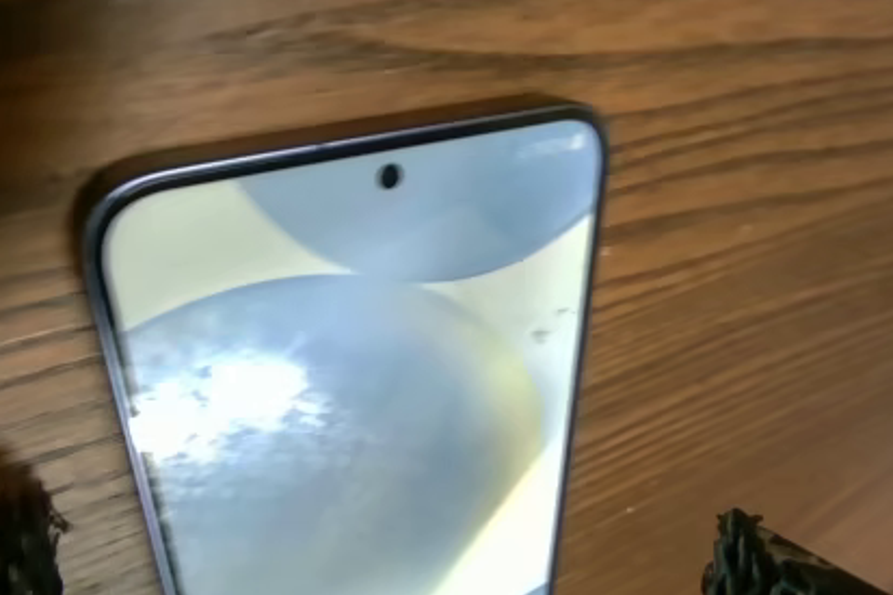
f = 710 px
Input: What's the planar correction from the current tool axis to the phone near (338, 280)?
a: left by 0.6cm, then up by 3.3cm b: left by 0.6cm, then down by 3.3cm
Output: a: left by 0.6cm, then up by 3.3cm
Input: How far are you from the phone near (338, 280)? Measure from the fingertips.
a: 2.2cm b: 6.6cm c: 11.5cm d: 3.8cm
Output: d: 3.8cm
